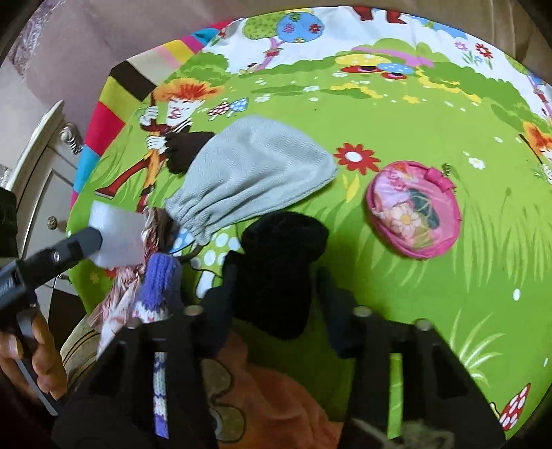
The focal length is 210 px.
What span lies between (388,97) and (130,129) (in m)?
0.358

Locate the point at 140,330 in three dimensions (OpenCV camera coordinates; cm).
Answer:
(-5.5, 4.6, 6.1)

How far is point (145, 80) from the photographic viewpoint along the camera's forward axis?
25.2 centimetres

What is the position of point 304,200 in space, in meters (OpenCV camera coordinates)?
(0.019, -0.011, 0.161)

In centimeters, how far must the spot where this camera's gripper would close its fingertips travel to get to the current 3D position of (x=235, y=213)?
6.0

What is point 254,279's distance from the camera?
0.107m

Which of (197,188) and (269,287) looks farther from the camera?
(197,188)

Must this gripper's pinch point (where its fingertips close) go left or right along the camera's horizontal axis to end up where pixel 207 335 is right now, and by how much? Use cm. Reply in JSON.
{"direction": "left", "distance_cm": 2.8}

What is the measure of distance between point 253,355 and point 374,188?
13.8 cm

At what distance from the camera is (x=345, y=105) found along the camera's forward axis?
20.0cm

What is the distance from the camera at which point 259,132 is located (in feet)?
0.527

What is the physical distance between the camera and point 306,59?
0.276m

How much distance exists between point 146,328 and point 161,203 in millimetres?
170

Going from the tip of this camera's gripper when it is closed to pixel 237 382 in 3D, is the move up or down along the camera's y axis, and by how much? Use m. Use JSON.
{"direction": "down", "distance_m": 0.049}

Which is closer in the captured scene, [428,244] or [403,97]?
[428,244]

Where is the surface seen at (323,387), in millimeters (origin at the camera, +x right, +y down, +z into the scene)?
(28, 109, 99)

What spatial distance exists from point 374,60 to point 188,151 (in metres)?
0.297

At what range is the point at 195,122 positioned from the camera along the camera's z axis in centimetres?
26.5

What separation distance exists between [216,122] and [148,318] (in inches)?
9.29

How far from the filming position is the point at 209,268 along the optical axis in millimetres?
157

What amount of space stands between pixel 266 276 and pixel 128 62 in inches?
15.57

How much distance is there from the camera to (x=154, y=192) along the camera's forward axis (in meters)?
0.221

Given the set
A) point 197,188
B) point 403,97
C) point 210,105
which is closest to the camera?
point 197,188

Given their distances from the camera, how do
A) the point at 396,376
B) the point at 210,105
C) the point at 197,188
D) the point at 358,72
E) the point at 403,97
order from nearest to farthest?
the point at 396,376 < the point at 197,188 < the point at 403,97 < the point at 358,72 < the point at 210,105

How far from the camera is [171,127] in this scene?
10.98 inches

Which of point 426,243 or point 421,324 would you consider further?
point 426,243

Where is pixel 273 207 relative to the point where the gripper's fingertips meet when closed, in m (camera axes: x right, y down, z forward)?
(-0.005, -0.042, 0.027)
